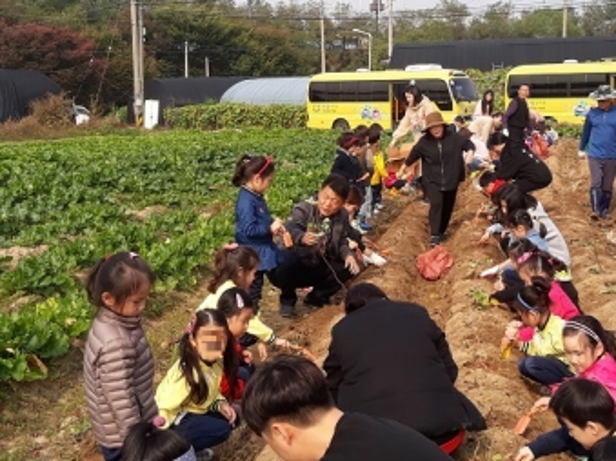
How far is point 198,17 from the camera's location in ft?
211

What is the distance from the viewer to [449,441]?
5329 millimetres

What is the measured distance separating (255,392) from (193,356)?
2.71m

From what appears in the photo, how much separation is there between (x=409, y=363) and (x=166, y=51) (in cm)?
6178

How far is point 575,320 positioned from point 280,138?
26337 millimetres

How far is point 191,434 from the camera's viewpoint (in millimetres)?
6009

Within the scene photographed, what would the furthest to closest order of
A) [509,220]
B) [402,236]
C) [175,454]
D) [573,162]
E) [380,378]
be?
1. [573,162]
2. [402,236]
3. [509,220]
4. [380,378]
5. [175,454]

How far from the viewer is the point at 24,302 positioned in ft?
34.7

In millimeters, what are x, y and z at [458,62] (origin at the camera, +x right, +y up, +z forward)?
(7624, 8497, 48756)

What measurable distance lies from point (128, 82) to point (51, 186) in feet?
134

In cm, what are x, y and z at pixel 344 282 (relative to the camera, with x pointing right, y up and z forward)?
(39, -55, 1044)

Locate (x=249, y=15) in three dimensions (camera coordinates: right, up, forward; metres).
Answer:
(-4.55, 16.91, 75.99)

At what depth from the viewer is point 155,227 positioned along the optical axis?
14033 millimetres

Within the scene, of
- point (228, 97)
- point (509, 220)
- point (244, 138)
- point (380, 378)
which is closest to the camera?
point (380, 378)

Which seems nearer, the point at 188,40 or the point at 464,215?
the point at 464,215

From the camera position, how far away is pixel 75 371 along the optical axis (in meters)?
8.61

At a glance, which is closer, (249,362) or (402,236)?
(249,362)

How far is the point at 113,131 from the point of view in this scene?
136 ft

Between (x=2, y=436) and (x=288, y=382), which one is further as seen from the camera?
(x=2, y=436)

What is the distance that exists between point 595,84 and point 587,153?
21.0m

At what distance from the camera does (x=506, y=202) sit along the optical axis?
357 inches

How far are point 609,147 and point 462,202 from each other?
361cm

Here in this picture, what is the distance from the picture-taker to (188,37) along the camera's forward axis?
63873mm
